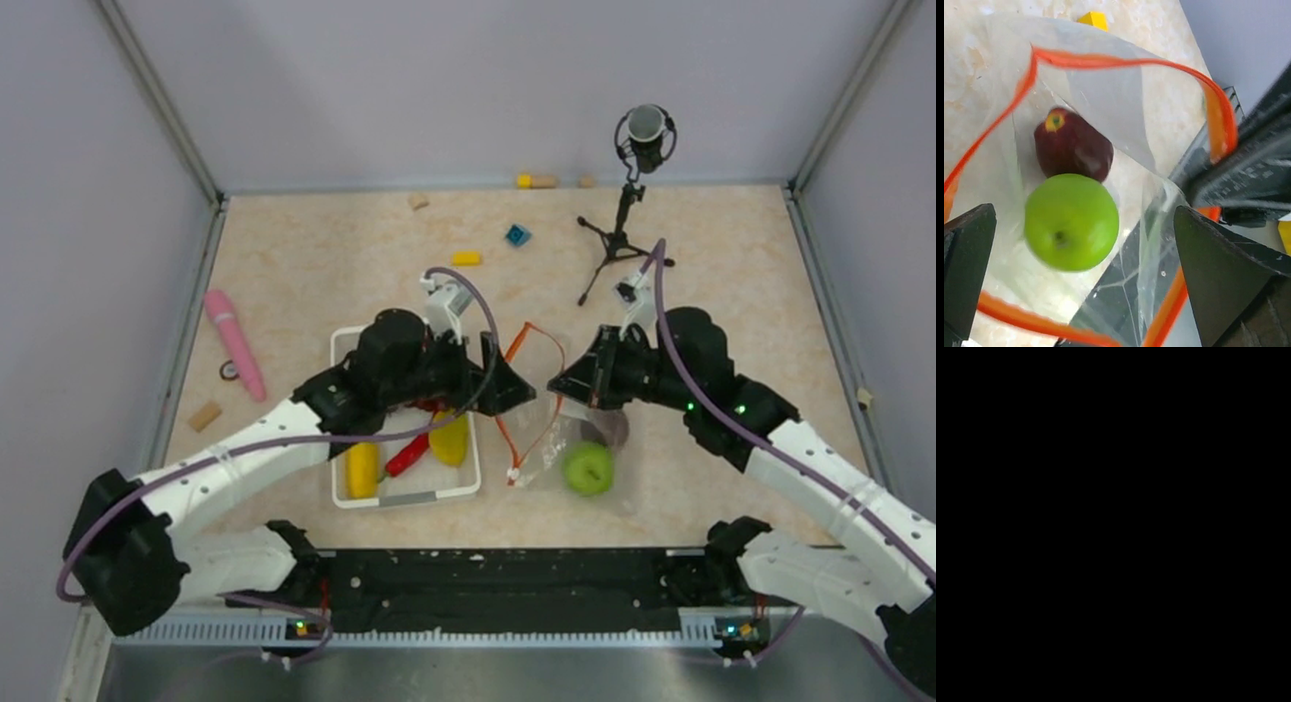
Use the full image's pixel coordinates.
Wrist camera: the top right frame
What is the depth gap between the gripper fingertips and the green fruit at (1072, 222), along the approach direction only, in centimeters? 4.2 centimeters ahead.
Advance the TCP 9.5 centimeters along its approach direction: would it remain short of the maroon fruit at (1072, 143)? Yep
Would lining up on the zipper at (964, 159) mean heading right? Nope
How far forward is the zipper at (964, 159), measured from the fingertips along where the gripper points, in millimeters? 108 millimeters along the approach axis.
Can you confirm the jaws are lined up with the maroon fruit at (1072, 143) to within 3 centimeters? Nope
